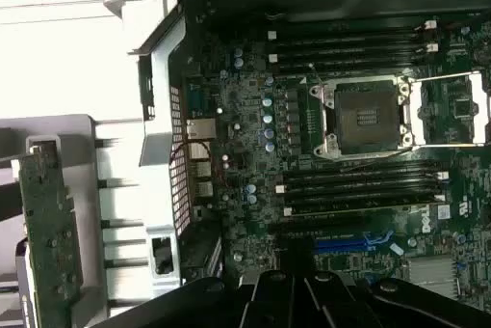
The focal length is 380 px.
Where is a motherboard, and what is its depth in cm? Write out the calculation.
Position in the image: (352, 143)
Edge pixels: (345, 20), (356, 278)
Apparent size = √((356 - 345)² + (278 - 20)²) = 258 px
Physical size ≈ 24.0 cm
Depth = focal length · physical size / apparent size = 380 · 24.0 / 258 = 35.3 cm
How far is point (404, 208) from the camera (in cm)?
35.4
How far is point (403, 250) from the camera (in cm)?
35.5
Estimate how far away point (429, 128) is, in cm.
35.3
